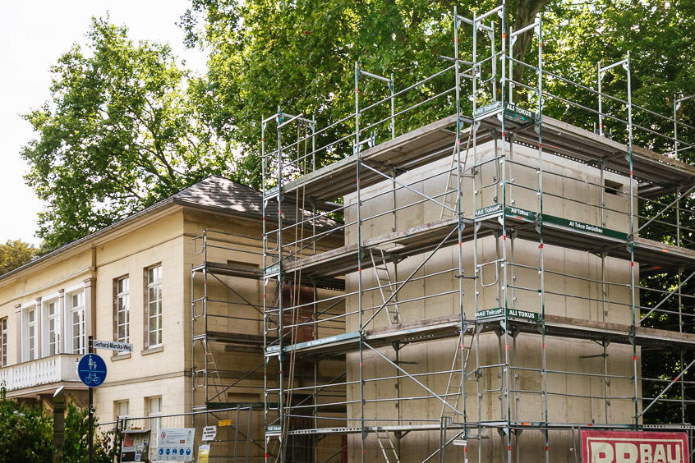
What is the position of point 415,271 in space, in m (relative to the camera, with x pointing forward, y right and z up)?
(18.34, 1.28, -0.75)

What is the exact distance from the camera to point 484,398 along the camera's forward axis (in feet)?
58.8

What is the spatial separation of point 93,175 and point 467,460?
86.4 ft

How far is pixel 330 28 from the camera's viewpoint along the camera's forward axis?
25671 mm

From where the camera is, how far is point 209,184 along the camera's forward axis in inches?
1069

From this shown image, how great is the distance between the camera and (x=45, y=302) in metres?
30.9

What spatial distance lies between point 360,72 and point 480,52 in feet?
11.2

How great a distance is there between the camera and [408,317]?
20180 mm

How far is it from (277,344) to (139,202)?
718 inches

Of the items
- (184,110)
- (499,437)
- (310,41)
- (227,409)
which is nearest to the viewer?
(499,437)

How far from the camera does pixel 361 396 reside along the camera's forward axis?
19592mm

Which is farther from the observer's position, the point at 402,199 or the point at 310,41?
the point at 310,41

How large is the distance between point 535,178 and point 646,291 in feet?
19.8

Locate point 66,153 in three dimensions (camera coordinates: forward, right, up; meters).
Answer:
(39.34, -11.48, 3.18)

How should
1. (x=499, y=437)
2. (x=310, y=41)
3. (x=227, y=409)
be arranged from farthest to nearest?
1. (x=310, y=41)
2. (x=227, y=409)
3. (x=499, y=437)

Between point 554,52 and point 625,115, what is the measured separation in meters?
4.97

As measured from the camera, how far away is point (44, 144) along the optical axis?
39.0m

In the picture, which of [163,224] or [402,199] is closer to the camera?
[402,199]

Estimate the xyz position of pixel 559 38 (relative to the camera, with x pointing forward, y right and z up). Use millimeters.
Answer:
(29759, 6583, 5997)

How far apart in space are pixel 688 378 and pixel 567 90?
8.47 meters

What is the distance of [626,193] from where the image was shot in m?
21.1

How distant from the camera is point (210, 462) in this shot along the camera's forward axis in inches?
920

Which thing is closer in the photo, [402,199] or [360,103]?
[402,199]
